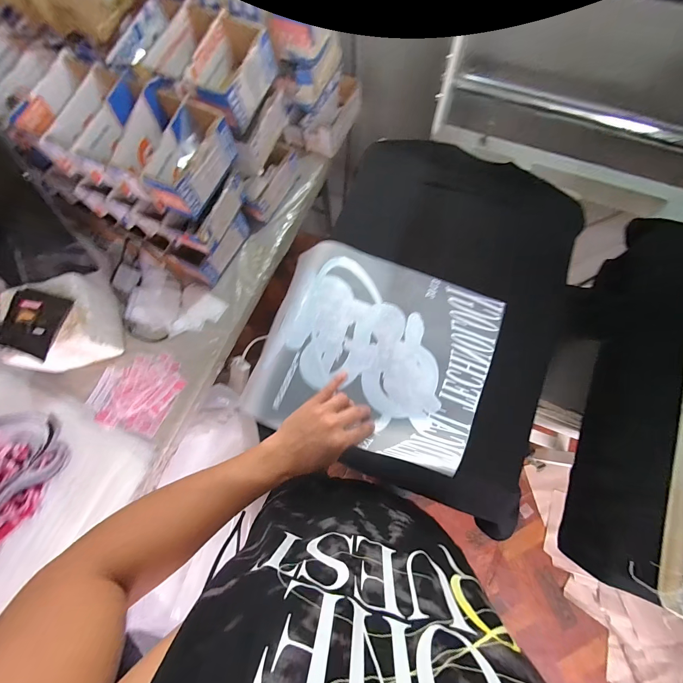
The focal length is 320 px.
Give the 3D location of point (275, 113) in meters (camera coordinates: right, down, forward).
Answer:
(-0.130, -0.453, 0.654)

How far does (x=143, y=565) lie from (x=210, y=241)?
0.50 meters

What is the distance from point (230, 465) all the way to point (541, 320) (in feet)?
1.71

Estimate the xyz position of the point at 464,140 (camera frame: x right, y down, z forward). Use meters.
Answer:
(0.286, -0.468, 0.750)

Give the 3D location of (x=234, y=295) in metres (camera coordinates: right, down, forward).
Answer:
(-0.227, -0.098, 0.688)

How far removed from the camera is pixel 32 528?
1.858 feet

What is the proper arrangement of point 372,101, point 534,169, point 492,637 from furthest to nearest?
point 372,101
point 534,169
point 492,637

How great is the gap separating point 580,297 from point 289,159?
0.71 meters

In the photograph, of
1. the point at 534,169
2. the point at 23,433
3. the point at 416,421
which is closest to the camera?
the point at 416,421

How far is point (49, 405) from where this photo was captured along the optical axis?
63.3cm

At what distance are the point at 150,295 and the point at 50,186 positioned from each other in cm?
25.2

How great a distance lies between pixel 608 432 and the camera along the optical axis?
1.642ft

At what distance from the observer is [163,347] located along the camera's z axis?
26.22 inches

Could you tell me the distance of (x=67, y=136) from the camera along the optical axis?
1.768 feet

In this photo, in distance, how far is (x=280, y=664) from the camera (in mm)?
171

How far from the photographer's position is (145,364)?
2.154ft

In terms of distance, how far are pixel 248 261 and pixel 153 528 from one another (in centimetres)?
53.1

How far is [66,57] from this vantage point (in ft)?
1.87

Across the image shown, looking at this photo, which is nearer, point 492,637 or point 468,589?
point 492,637

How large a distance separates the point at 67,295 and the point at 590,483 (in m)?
0.95

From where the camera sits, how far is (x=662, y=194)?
69.2cm

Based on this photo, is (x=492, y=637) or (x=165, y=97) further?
(x=165, y=97)

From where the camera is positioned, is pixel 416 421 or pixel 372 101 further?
pixel 372 101
